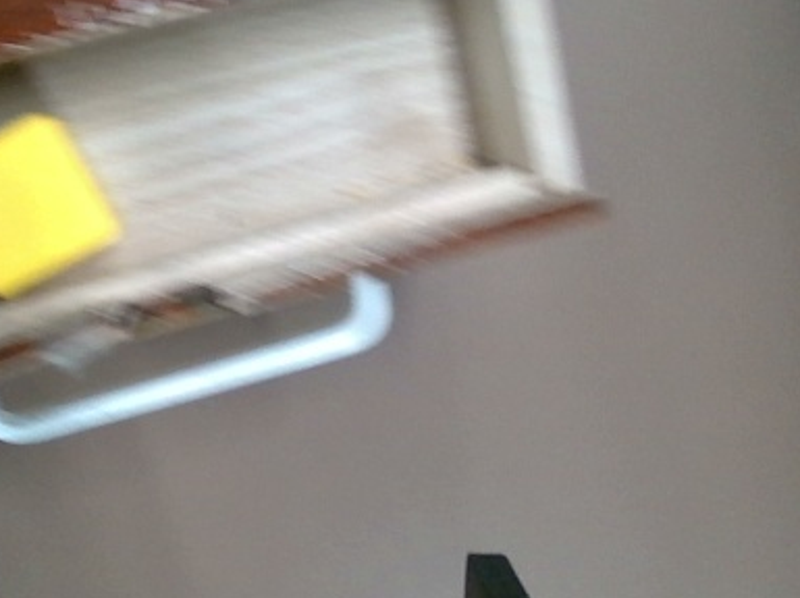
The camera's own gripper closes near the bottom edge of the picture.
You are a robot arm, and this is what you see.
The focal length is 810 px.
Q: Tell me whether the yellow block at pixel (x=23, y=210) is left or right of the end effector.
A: Left.
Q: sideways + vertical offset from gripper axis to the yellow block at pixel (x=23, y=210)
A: Left by 8.2 centimeters; up by 7.0 centimeters.
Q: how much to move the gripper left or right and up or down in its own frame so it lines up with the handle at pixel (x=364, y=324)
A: Right by 4.3 centimeters; up by 2.3 centimeters.
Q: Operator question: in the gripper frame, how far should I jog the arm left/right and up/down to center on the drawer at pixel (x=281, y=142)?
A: Right by 0.9 centimeters; up by 9.7 centimeters.
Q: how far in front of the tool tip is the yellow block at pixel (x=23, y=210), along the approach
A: About 12.9 centimeters.
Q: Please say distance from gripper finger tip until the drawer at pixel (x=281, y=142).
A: About 21.3 centimeters.
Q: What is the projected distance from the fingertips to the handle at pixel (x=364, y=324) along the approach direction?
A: About 16.8 centimeters.
